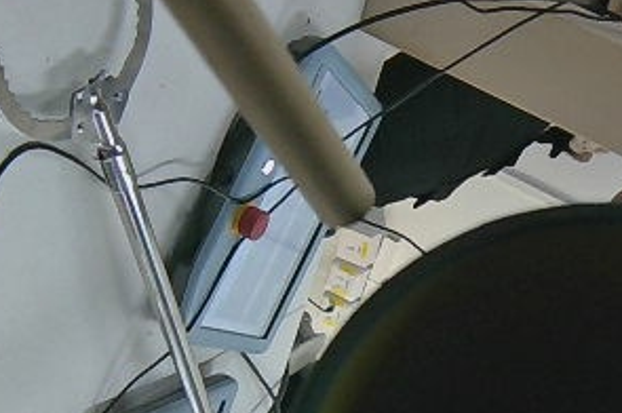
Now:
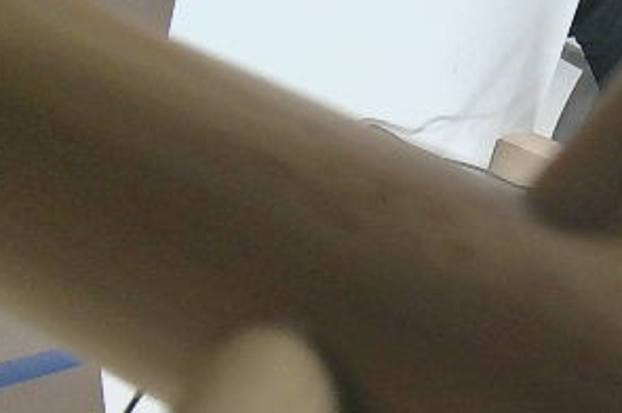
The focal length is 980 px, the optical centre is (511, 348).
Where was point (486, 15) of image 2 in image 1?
out of view
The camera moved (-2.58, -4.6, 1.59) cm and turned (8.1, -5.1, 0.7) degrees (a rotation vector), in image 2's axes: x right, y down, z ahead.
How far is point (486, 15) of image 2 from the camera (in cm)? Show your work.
In image 1: out of view, so can't triangulate
Estimated depth ≈ 84.1 cm
